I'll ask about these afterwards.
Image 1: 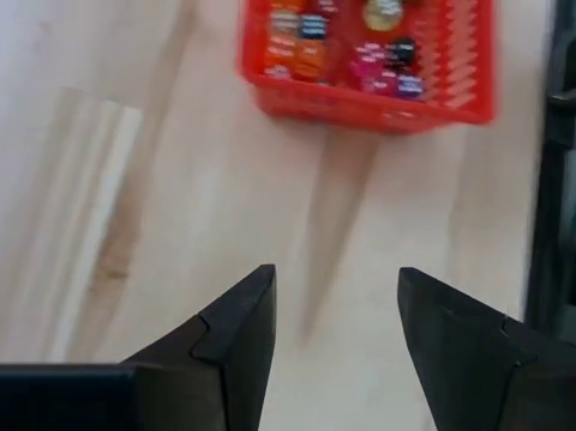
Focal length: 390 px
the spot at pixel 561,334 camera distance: 220 mm.
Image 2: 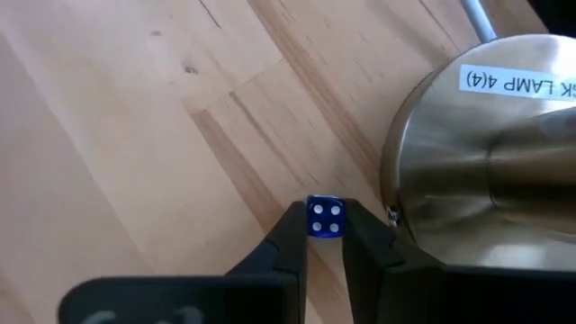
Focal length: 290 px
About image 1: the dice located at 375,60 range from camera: 215 mm.
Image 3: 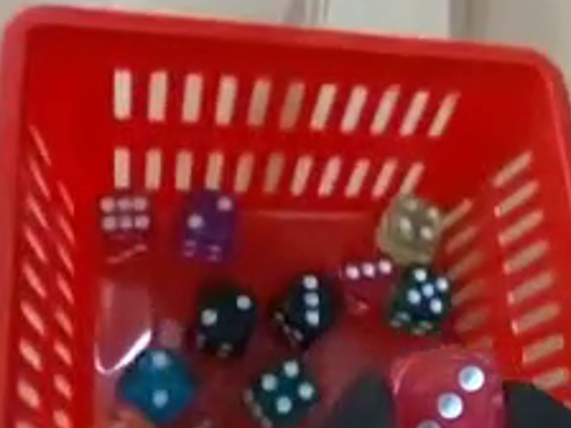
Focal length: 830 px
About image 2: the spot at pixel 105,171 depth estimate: 112 mm.
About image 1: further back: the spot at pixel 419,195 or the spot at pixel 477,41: The spot at pixel 419,195.
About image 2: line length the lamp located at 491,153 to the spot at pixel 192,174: 103 mm.
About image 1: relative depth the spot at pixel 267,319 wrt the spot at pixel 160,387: 50 mm.
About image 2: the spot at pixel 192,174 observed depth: 112 mm.
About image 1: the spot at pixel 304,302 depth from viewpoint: 200 mm.
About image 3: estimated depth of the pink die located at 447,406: 97 mm.
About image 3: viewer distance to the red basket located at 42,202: 162 mm.
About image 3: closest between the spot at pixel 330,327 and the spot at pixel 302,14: The spot at pixel 330,327.
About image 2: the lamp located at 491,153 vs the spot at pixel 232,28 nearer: The lamp located at 491,153.
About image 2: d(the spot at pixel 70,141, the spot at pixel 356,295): 117 mm.
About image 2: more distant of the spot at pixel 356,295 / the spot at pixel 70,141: The spot at pixel 70,141.
